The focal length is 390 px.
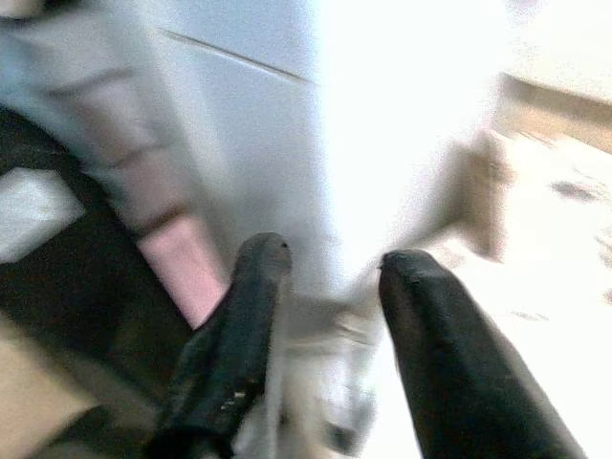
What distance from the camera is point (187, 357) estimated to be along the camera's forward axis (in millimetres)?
61

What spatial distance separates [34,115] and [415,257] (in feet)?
1.014

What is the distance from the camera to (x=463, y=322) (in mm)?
66

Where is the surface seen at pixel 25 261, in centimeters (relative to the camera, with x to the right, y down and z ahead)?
(-22.1, 2.8, 30.0)

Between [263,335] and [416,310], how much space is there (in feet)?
0.095

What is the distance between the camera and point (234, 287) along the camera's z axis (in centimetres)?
7.5

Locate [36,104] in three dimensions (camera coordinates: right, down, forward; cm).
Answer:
(-19.9, -8.9, 28.2)

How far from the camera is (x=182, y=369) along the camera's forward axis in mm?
60

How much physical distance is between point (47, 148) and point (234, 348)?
0.307m

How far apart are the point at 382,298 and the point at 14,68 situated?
313 mm

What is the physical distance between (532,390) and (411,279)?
28 mm

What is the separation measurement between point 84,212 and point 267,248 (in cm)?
29.6

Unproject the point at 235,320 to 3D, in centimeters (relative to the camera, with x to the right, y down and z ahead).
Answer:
(-1.2, 1.6, 6.5)

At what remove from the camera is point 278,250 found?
93 millimetres

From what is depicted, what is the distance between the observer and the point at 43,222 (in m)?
0.301

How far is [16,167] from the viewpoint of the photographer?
0.277m

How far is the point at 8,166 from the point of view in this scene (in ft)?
0.898

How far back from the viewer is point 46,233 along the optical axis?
1.002ft
